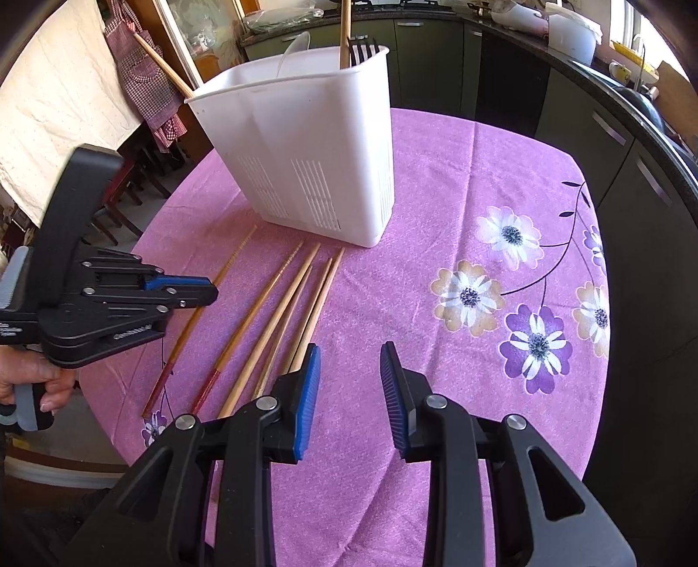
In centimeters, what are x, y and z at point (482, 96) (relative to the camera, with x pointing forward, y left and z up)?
(100.0, -70.9, 99.9)

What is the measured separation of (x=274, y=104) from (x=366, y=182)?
0.076 metres

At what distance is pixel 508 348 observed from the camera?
0.175 m

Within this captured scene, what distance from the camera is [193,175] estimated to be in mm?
362

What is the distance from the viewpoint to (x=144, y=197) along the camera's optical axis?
1.749 metres

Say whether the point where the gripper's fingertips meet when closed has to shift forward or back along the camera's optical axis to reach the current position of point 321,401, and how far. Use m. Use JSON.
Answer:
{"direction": "forward", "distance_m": 0.054}

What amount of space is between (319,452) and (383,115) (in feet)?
0.753

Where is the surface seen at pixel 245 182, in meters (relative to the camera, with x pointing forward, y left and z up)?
(0.212, 0.089, 0.093)

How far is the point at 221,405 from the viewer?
0.627 ft

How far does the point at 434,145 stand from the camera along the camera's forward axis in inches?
11.50

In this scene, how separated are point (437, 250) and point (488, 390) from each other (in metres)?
0.124

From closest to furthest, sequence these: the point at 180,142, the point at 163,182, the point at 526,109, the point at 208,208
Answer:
the point at 208,208 < the point at 526,109 < the point at 180,142 < the point at 163,182

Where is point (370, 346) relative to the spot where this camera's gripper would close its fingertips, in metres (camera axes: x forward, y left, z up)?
(0.067, -0.016, -0.007)

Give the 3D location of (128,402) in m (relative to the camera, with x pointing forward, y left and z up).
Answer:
(0.202, 0.240, -0.126)

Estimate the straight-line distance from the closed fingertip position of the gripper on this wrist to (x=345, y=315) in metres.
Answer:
0.083

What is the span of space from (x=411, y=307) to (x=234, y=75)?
24.7 cm

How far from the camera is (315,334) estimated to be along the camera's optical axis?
0.208 m

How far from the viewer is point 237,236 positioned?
0.892 ft

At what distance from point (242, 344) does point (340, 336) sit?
0.278 ft

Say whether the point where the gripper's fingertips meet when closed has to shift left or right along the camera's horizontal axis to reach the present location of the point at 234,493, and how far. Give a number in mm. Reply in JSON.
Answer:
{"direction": "left", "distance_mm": 26}

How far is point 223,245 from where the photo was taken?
0.270 metres

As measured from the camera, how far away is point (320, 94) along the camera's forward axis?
0.107 metres

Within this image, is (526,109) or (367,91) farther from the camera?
(526,109)

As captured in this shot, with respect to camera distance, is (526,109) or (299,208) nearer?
(299,208)

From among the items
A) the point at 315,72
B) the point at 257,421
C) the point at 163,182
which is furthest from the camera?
the point at 163,182

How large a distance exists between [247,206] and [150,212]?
6.448 ft

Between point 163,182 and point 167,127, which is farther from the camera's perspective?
point 163,182
